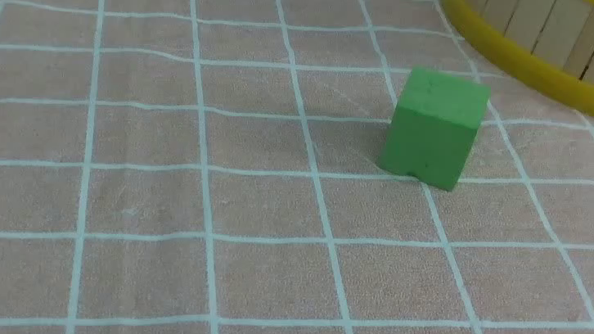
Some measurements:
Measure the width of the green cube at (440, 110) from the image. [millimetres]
33 mm

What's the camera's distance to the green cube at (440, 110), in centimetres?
30 cm

